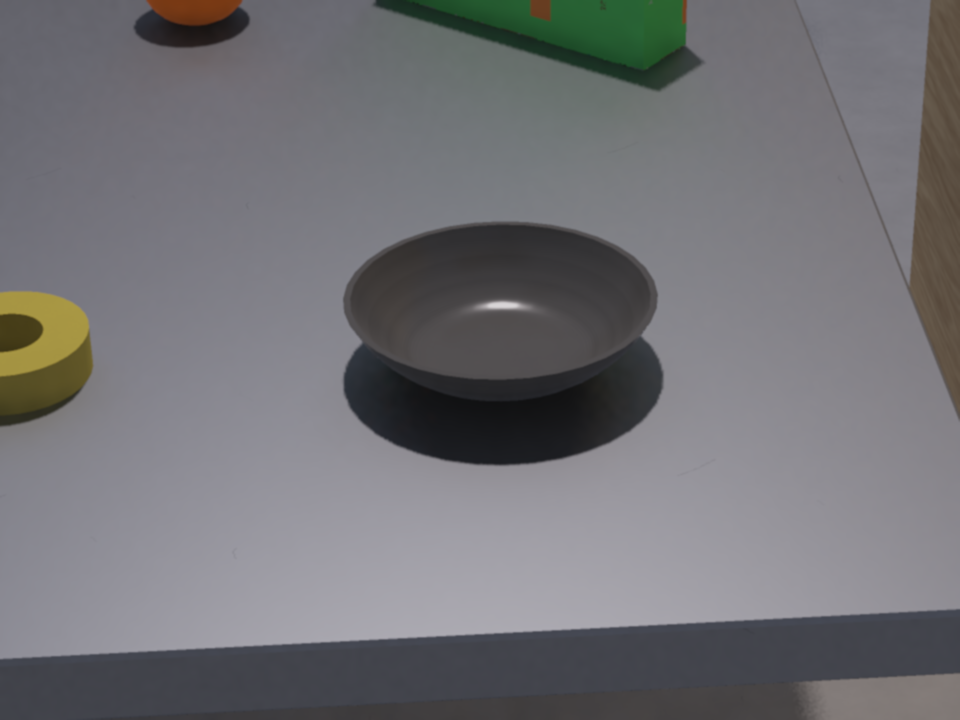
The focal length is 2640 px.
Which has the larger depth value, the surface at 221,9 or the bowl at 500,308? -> The surface at 221,9
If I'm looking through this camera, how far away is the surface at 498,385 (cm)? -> About 105.6 centimetres
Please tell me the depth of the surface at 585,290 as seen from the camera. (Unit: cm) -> About 114.5 centimetres
